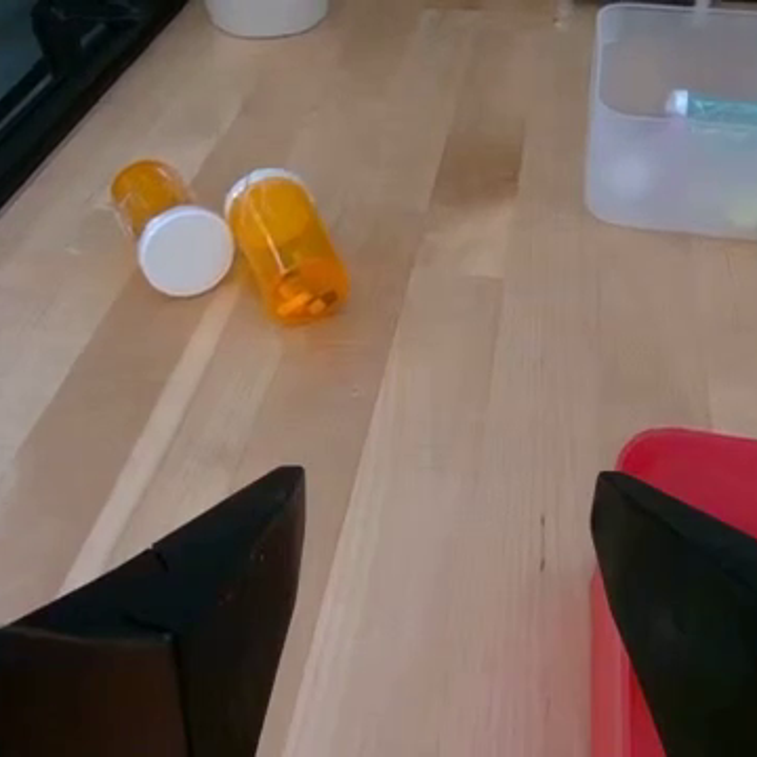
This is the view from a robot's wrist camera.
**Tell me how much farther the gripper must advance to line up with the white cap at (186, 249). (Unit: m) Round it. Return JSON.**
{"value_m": 0.23}

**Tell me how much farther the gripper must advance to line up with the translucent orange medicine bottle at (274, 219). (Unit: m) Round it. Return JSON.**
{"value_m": 0.23}

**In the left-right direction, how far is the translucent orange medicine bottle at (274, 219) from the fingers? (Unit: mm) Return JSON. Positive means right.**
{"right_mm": -65}

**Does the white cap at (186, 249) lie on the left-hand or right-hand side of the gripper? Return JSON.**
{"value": "left"}

